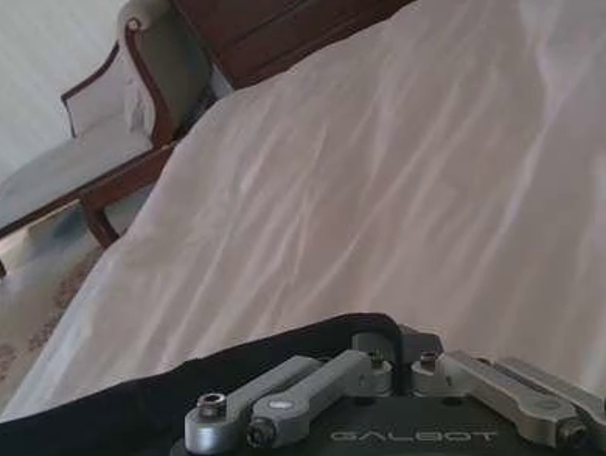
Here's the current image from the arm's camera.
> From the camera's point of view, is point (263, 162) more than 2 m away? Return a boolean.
False
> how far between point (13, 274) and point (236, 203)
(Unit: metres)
3.20 m
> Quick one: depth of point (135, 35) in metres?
2.82 m
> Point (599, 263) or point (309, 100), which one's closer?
Point (599, 263)
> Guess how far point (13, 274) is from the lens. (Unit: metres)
3.82 m
